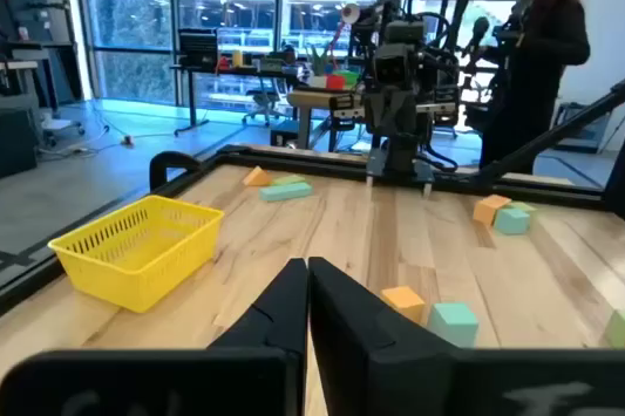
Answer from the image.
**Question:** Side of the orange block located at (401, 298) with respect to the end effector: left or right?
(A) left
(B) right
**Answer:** B

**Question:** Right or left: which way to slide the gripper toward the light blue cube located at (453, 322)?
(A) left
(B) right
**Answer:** B

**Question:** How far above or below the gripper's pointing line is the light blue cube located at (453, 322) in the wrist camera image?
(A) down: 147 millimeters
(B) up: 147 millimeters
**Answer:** A

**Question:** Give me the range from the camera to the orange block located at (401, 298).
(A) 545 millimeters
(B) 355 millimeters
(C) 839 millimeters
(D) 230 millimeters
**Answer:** B

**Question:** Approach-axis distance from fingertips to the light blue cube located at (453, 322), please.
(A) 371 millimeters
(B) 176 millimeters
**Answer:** B

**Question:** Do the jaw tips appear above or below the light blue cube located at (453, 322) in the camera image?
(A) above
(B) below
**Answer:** A

